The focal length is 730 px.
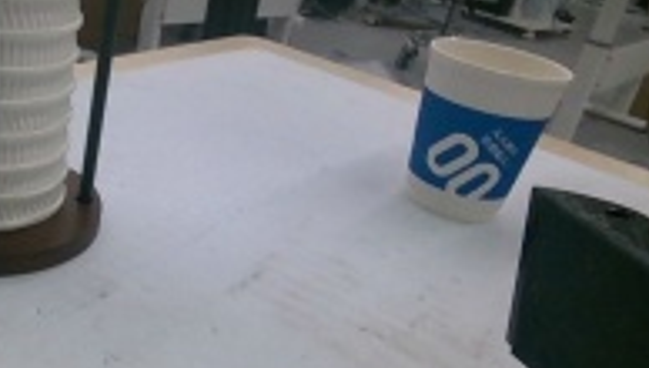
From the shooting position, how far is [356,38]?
3.741 metres

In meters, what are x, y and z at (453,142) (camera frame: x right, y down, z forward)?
(0.069, -0.023, 0.430)

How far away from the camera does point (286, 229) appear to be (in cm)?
38.8

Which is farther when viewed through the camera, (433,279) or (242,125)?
(242,125)

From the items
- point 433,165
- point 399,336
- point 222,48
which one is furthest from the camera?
point 222,48

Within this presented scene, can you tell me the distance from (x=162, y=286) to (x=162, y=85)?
0.278 m

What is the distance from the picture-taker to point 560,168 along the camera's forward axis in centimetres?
59.4

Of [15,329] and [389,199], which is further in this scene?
[389,199]

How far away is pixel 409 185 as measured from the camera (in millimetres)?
464

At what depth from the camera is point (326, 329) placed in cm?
31.3

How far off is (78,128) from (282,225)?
6.01 inches

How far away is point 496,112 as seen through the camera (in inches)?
16.37

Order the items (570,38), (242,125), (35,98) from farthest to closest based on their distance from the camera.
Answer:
(570,38) → (242,125) → (35,98)

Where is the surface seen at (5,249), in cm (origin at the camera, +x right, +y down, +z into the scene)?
(-13.3, 2.7, 28.4)

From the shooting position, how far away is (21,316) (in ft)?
0.870

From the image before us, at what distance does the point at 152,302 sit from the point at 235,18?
1.299m

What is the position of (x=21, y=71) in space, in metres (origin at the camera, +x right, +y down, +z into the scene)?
(-0.118, -0.044, 0.270)

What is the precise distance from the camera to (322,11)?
4122 millimetres

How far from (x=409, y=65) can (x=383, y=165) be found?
3.042 m

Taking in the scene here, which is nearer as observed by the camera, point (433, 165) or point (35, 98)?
point (35, 98)

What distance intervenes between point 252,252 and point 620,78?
286.8cm

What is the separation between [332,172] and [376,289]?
0.135m

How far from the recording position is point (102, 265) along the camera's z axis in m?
0.312
